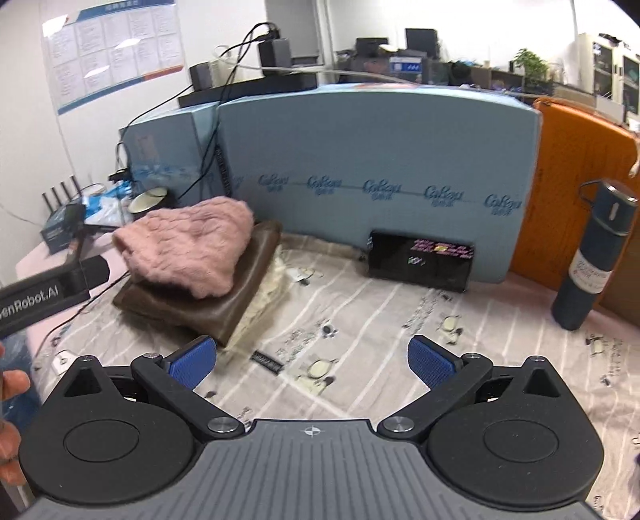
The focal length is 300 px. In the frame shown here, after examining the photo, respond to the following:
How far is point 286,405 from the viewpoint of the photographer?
31.4 centimetres

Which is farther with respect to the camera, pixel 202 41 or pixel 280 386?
pixel 202 41

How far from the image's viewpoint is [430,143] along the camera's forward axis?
34.5 centimetres

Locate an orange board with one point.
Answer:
(571, 199)

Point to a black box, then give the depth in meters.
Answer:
[419, 259], 0.435 meters

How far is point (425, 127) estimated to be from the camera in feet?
1.10

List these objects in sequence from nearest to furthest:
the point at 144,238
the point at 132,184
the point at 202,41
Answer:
1. the point at 144,238
2. the point at 132,184
3. the point at 202,41

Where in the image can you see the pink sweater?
(187, 248)

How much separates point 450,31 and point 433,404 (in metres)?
3.86

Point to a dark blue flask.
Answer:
(591, 255)

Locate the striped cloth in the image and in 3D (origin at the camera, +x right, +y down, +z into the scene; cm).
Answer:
(379,320), at (8.9, 7.1, 39.9)

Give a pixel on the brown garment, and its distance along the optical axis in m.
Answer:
(223, 295), 0.362 m

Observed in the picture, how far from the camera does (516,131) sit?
28.5cm

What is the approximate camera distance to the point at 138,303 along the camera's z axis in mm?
368

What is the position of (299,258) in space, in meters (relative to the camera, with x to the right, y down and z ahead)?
(-0.027, -0.017, 0.502)

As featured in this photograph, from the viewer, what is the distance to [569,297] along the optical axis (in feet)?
1.04

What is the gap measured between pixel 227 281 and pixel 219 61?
42.1cm

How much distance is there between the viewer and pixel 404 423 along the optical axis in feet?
0.19

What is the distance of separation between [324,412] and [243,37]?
3.18 metres

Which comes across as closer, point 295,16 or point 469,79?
point 469,79

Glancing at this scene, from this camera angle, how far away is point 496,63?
2.26 meters

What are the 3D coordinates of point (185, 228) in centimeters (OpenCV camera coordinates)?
(-18.2, -5.6, 39.3)

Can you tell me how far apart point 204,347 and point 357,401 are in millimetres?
245
